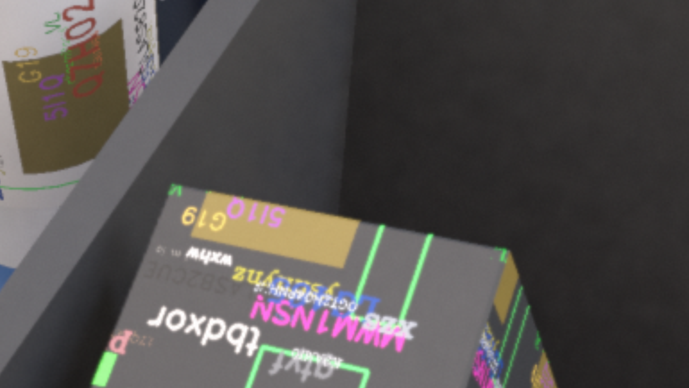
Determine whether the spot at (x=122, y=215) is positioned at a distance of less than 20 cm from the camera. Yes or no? no
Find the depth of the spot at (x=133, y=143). 35.9 cm
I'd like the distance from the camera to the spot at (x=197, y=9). 64.8 cm
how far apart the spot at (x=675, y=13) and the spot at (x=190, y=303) 16.2 cm
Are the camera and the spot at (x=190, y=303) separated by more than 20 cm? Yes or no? yes
